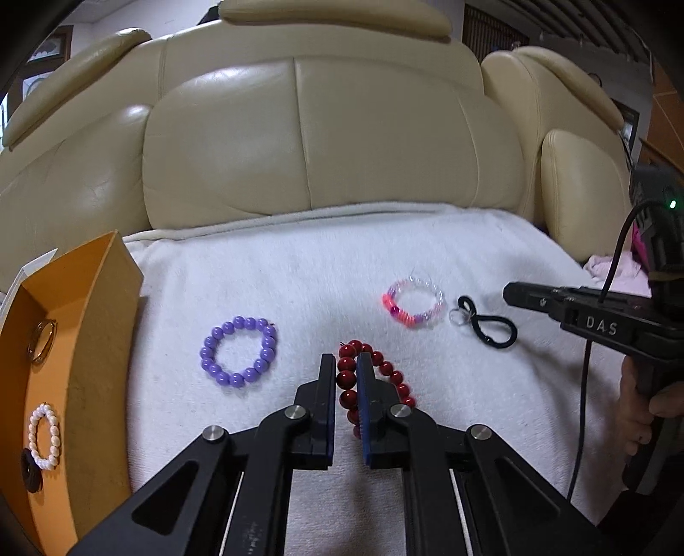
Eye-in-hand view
Out of pixel <347, 275> and pixel <541, 224>, which one is the farther away?
a: pixel <541, 224>
b: pixel <347, 275>
Answer: a
Can you tell if pixel <526, 394> is closer to the camera than pixel <486, 227>?
a: No
b: Yes
Answer: b
Pixel <429, 86>: more than 0.2 m from the lens or not?
a: Yes
b: No
Answer: a
From the camera, how far is pixel <420, 100>?
a: 0.855 m
b: 0.183 m
c: 0.306 m
d: 0.511 m
Answer: c
Measure how far pixel <526, 394> and pixel <541, 224> are from each other.
a: 0.529 m
b: 0.294 m
c: 0.163 m
d: 0.953 m
Answer: a
Tell me the distance between the camera and pixel <222, 297>.
a: 0.098 m
b: 0.983 m
c: 0.211 m
d: 0.455 m
Answer: c
